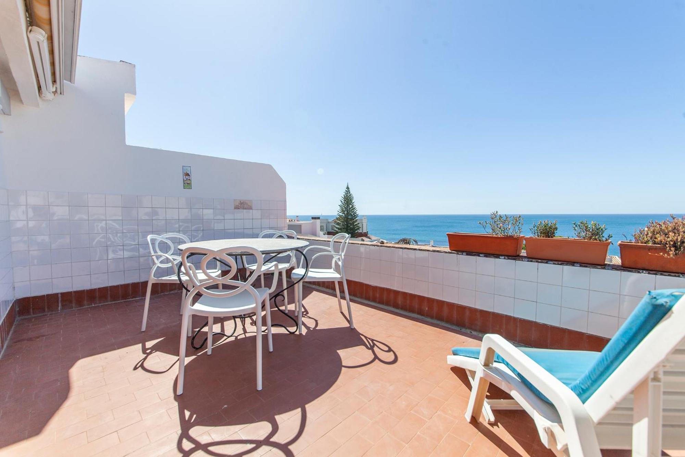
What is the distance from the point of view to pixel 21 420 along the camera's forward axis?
1453 mm

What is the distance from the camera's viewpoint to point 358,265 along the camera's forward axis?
3629 millimetres

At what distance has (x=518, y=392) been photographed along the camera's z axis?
1.22 m

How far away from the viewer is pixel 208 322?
7.20ft

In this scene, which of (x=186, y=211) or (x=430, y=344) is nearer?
(x=430, y=344)

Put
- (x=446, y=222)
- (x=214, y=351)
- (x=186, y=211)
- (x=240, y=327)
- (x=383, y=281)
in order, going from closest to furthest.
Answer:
1. (x=214, y=351)
2. (x=240, y=327)
3. (x=383, y=281)
4. (x=186, y=211)
5. (x=446, y=222)

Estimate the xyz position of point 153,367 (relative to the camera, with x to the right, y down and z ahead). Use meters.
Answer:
(-1.51, 1.11, 2.03)

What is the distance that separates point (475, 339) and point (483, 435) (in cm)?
126

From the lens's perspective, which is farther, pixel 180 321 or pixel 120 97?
pixel 120 97

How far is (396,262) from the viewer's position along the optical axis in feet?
10.6

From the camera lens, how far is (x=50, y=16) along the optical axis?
181cm

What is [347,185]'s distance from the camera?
68.7 feet

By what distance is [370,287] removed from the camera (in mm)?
3535

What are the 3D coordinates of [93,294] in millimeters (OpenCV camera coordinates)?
(-3324, 876, 3391)

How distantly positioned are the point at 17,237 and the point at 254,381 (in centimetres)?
349

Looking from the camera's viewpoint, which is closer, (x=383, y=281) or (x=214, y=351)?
(x=214, y=351)

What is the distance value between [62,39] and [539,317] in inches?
185

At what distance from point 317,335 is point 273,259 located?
1780 millimetres

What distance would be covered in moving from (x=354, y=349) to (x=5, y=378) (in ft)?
8.49

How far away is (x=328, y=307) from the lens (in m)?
3.39

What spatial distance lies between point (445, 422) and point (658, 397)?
991 mm

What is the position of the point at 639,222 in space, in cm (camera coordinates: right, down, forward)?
(6284, -127, 5369)

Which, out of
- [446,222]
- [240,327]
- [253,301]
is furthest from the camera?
[446,222]
